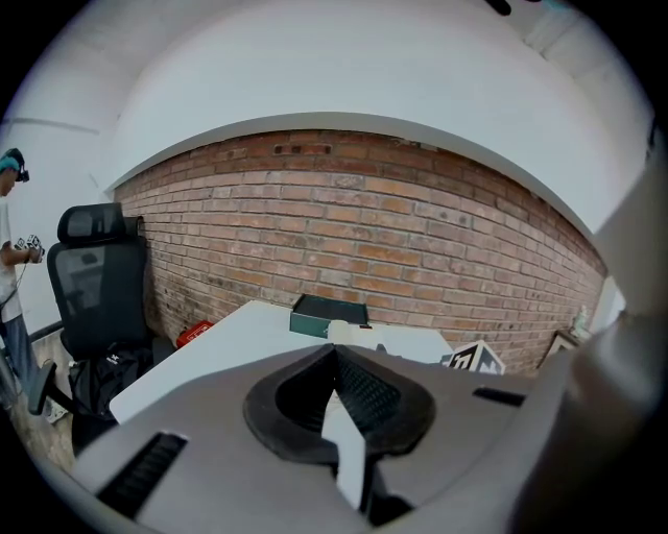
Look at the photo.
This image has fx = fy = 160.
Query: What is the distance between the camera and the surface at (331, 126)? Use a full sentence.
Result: From where the picture was taken, the surface at (331, 126) is about 42.4 cm away.
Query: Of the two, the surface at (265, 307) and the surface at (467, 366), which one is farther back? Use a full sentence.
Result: Comparing how far the surface at (265, 307) and the surface at (467, 366) are from the camera, the farther is the surface at (265, 307).
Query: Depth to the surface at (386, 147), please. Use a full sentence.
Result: The distance between the lens and the surface at (386, 147) is 46.9 cm.
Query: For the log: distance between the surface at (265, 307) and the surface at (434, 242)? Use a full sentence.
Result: The straight-line distance between the surface at (265, 307) and the surface at (434, 242) is 70.3 cm.
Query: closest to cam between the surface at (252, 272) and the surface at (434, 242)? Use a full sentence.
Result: Weighing the surface at (252, 272) against the surface at (434, 242) for camera distance, the nearer is the surface at (434, 242).
